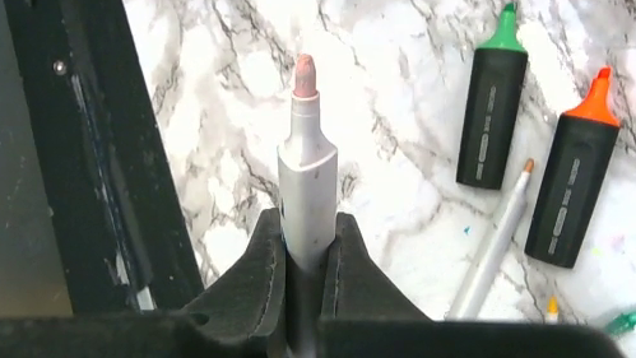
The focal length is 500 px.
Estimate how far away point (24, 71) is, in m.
0.431
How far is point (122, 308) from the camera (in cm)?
36.2
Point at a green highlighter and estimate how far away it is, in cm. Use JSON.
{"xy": [501, 57], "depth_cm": 25.6}
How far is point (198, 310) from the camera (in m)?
0.080
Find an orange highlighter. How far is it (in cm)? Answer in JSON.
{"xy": [585, 134], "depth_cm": 23.8}
